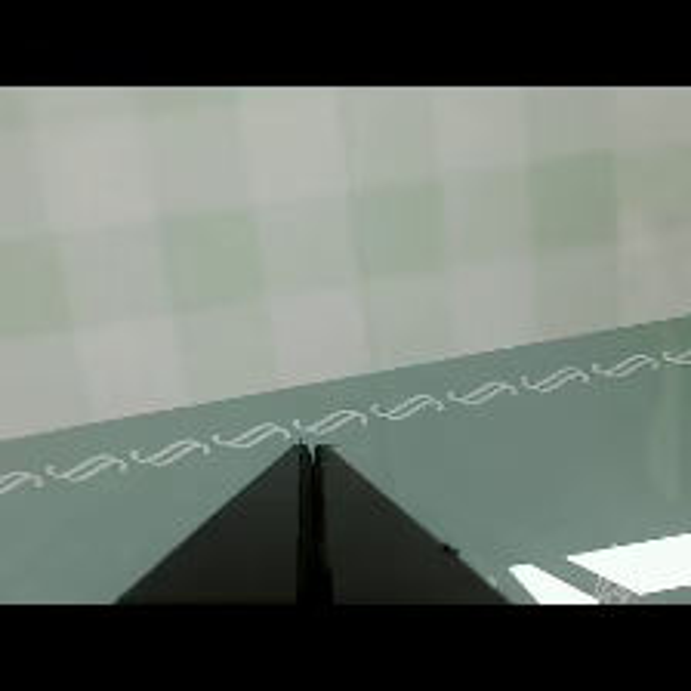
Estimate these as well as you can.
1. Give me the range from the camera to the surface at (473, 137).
31.1 cm
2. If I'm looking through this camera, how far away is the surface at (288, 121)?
29.6 cm
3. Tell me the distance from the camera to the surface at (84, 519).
31.6 cm
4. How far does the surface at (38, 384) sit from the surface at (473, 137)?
20.7 cm
